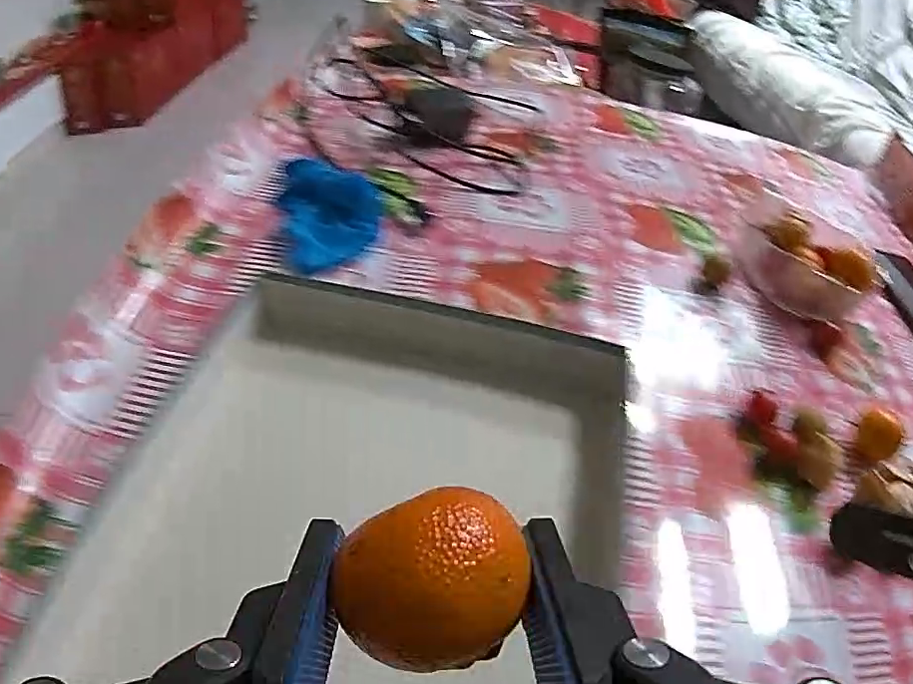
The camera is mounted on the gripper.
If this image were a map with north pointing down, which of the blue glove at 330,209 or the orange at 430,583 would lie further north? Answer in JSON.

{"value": "the orange"}

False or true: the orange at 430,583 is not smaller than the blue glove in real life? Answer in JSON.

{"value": "false"}

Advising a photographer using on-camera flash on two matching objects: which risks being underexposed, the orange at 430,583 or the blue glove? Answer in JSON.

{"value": "the blue glove"}

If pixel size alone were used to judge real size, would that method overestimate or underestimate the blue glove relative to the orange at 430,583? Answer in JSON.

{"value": "underestimate"}

